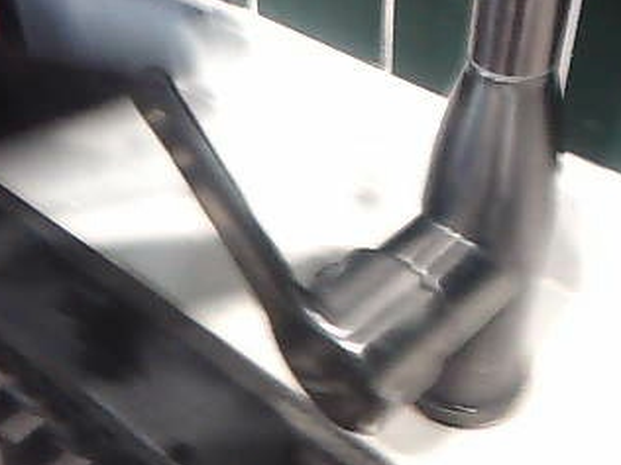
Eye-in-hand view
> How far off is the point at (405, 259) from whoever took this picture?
0.255 meters
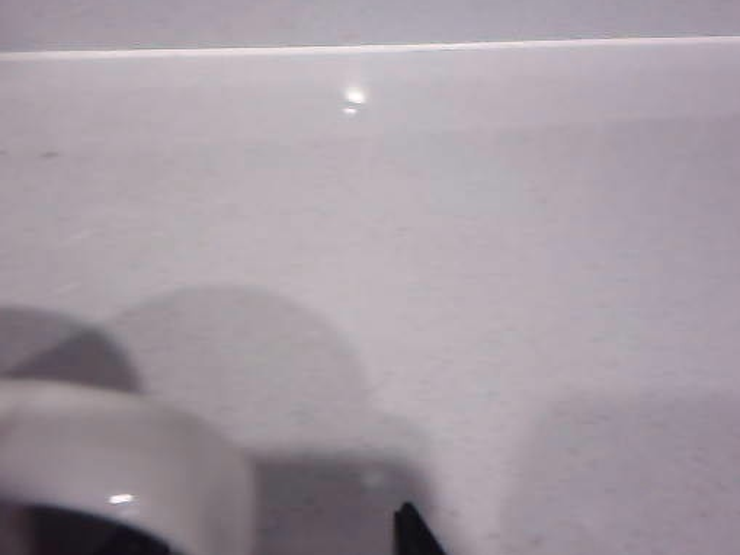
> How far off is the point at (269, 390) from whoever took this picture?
0.183 meters
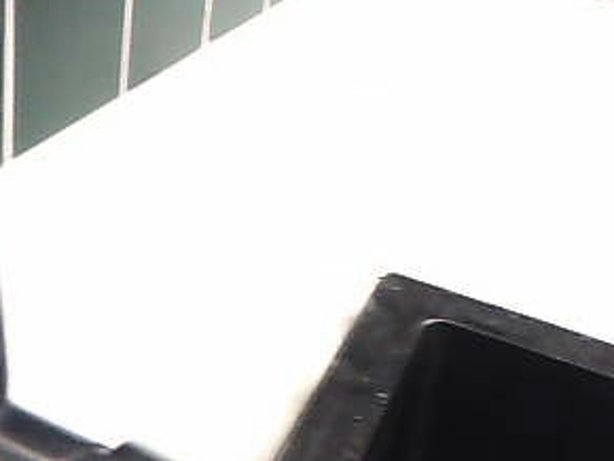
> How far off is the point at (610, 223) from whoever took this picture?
0.494 meters
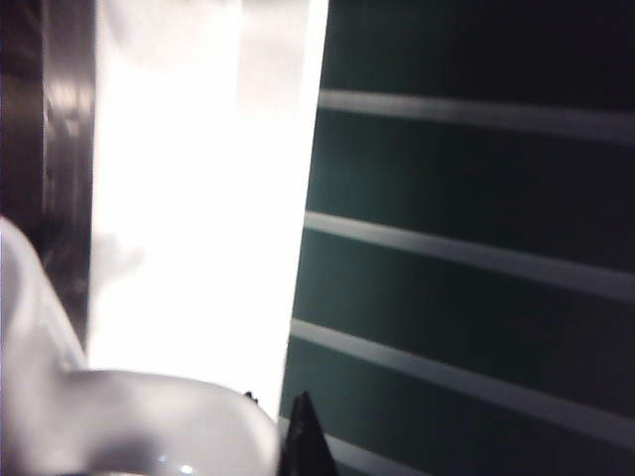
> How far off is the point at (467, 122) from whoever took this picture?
0.258 meters
